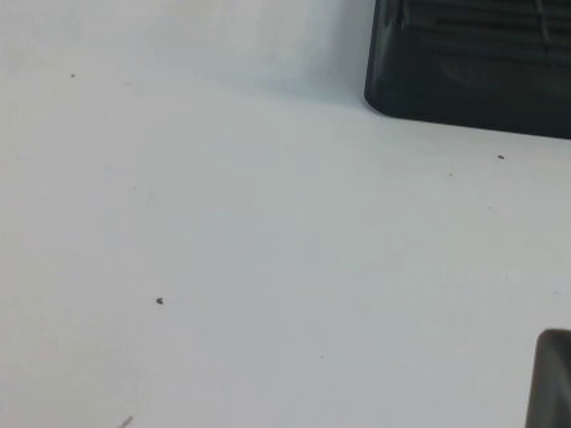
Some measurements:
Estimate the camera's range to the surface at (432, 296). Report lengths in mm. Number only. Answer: 314
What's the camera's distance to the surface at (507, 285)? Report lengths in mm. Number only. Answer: 318
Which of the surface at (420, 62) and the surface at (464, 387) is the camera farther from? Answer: surface at (420, 62)
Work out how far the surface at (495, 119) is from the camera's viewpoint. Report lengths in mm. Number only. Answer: 385
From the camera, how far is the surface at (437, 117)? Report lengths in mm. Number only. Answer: 391
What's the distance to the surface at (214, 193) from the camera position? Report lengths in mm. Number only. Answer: 358
